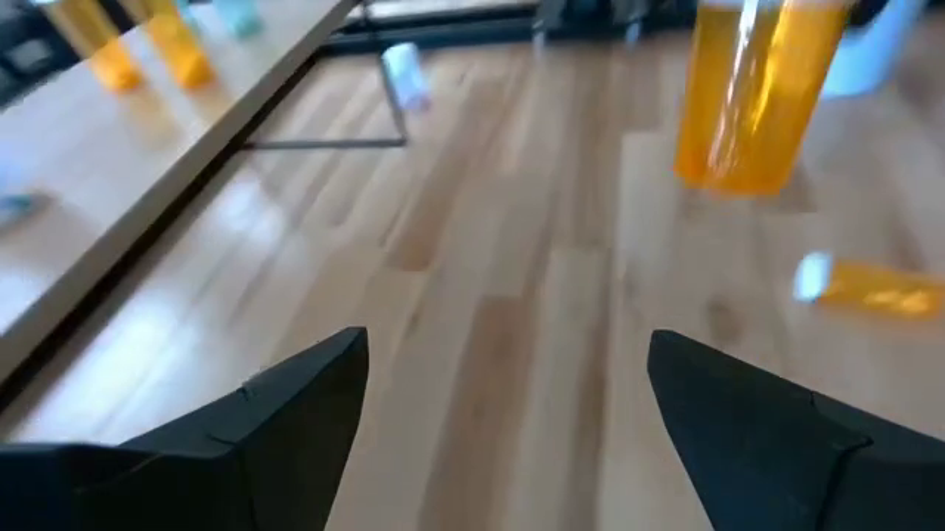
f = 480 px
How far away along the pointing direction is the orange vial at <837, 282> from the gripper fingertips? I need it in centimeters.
approximately 15.7 cm

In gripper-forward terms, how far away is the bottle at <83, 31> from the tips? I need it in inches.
approximately 8.8 in

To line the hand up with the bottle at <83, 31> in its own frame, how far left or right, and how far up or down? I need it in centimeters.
25.1 cm left and 9.3 cm up

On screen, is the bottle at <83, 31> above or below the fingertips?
above

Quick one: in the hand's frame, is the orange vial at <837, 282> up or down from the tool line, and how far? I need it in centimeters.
4.4 cm down

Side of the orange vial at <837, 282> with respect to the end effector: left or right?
right

